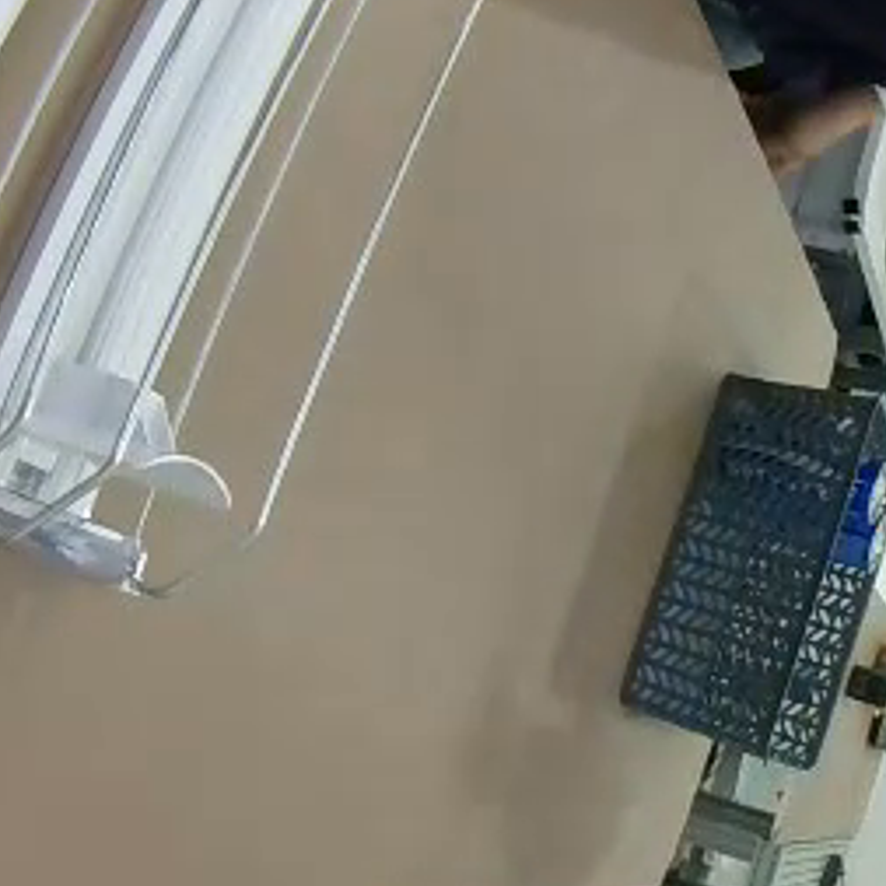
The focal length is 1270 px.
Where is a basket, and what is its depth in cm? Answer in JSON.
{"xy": [754, 614], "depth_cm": 91.1}
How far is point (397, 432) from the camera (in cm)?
58.8
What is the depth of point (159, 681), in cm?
48.1
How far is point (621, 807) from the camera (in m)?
1.04
